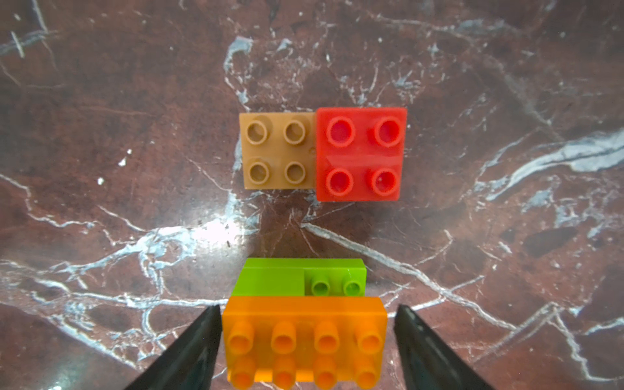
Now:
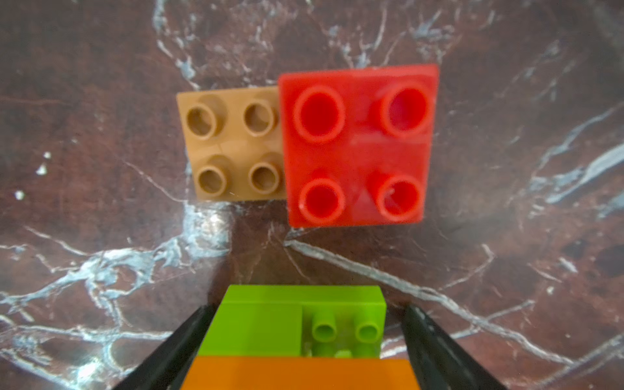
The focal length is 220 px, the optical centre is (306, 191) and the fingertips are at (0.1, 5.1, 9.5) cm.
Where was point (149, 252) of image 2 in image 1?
[195, 230]
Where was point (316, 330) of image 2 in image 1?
[314, 287]
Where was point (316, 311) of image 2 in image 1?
[315, 274]
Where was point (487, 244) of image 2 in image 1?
[447, 230]
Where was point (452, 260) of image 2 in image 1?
[423, 242]
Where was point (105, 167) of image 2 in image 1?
[172, 162]
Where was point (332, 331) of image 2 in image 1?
[326, 288]
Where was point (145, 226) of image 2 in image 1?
[196, 209]
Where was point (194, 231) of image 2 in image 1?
[233, 213]
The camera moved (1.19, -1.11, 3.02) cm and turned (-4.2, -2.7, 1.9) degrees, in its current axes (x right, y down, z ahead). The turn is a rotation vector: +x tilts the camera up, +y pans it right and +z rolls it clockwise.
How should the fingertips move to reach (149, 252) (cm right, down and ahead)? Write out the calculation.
In image 1: (195, 230)
Lens distortion: small
With the camera's turn undone = (195, 230) rotated by (4.2, 2.7, -1.9) degrees = (210, 216)
Shift in x = 210 - 149 = 61 px
Pixels from centre = 210 - 306 = -96 px
Depth = (focal length × move right - pixels from centre × move ahead) / shift = (220 × 1.19 - (-96) × 3.02) / 61 = (261.8 - (-289.92)) / 61 = 551.72 / 61 = 9.0 cm
Right of the camera = (x - centre x) × depth / focal length = (149 - 306) × 9.0 / 220 = -6.4 cm
Down from the camera = (y - centre y) × depth / focal length = (252 - 191) × 9.0 / 220 = 2.5 cm
From the fingertips = (right, down, depth) - fingertips = (-6.4, 2.5, 9.0) - (0.1, 5.1, 9.5) = (-6.5, -2.6, -0.5) cm
Between the fingers? no
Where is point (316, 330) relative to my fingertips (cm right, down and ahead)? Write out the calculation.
In image 1: (314, 287)
Lens distortion: small
With the camera's turn undone = (314, 287) rotated by (4.2, 2.7, -1.9) degrees = (327, 268)
Shift in y = 268 - 330 = -62 px
Pixels from centre = 268 - 191 = 77 px
Depth = (focal length × move down - pixels from centre × move ahead) / shift = (220 × (-1.11) - 77 × 3.02) / (-62) = (-244.2 - 232.54) / (-62) = -476.74 / (-62) = 7.7 cm
Right of the camera ≈ 0.3 cm
Down from the camera ≈ 4.5 cm
From the fingertips = (right, down, depth) - fingertips = (0.3, 4.5, 7.7) - (0.1, 5.1, 9.5) = (0.2, -0.6, -1.8) cm
Between the fingers? maybe
